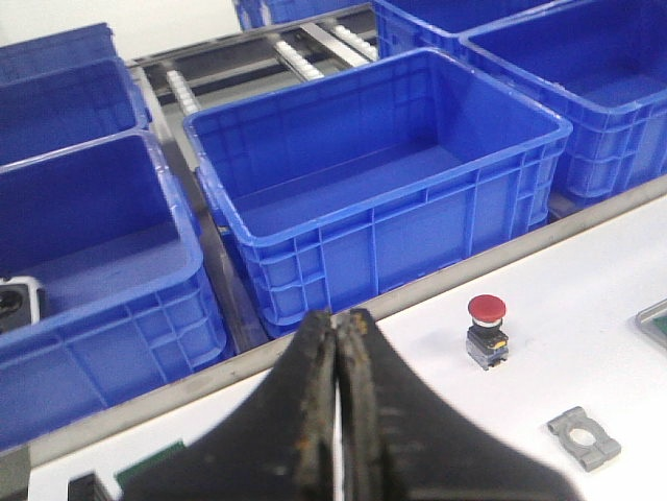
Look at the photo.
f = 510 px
What's the depth to the spot at x=75, y=257?
765 millimeters
Please report the distance between the lens and the spot at x=193, y=64.
1339 millimeters
how much further back is the spot at x=210, y=148 compared to the spot at x=511, y=373
209 millimeters
How far back from the spot at x=109, y=410 is the spot at x=116, y=209 along the optical axis?
211 millimeters
